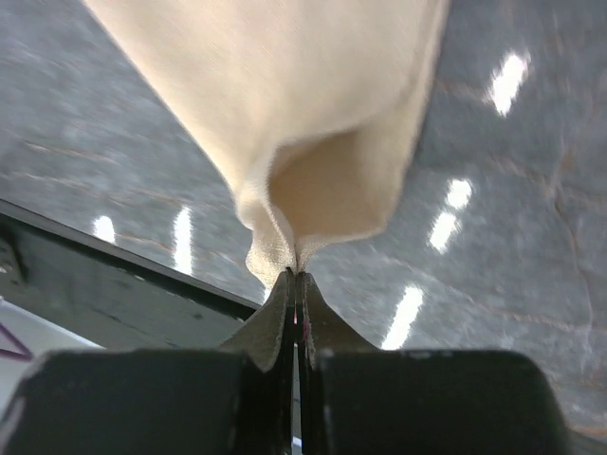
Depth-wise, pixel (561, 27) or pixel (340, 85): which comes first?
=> Pixel (561, 27)
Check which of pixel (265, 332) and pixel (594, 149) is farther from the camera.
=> Pixel (594, 149)
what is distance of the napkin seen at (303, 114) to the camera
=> 17.8 cm
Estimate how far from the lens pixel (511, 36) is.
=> 13.8 cm
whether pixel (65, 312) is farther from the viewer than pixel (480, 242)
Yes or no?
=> Yes
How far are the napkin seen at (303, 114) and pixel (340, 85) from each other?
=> 2.2 cm
